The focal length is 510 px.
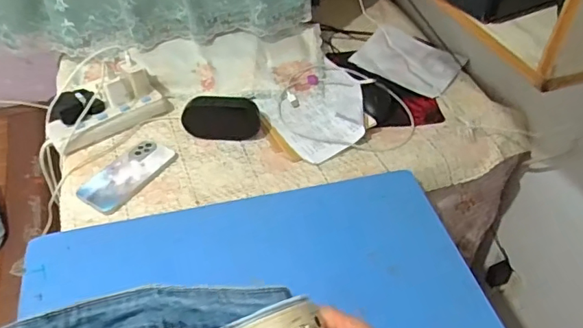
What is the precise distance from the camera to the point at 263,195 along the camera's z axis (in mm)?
842

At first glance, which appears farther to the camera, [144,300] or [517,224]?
[517,224]

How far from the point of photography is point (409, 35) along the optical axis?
122.5 centimetres

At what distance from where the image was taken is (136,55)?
3.461 ft

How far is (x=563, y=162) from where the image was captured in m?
0.891

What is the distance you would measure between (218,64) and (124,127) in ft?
0.802

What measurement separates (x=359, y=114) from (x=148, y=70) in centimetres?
43.9

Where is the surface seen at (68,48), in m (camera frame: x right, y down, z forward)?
(-0.451, -0.234, 1.040)

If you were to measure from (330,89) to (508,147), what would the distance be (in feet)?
1.153

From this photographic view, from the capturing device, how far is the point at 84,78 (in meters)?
1.049

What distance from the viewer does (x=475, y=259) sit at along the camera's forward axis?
116.2 cm

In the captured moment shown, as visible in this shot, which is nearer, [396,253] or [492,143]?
[396,253]

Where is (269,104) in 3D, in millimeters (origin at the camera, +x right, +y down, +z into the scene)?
(-42, -116, 1005)

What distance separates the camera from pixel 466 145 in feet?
3.078

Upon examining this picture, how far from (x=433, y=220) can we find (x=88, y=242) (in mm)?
511

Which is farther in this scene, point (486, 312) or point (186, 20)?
point (186, 20)

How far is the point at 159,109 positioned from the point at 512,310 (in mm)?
880

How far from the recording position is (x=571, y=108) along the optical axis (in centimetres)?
81.5

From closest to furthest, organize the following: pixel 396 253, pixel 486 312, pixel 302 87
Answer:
1. pixel 486 312
2. pixel 396 253
3. pixel 302 87

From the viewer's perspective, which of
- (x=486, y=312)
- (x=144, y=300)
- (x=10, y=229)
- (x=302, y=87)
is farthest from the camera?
(x=10, y=229)

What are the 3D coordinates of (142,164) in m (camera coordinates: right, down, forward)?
(-0.255, 0.001, 0.878)

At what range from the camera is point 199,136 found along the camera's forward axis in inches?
37.33

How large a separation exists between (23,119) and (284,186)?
96.9cm
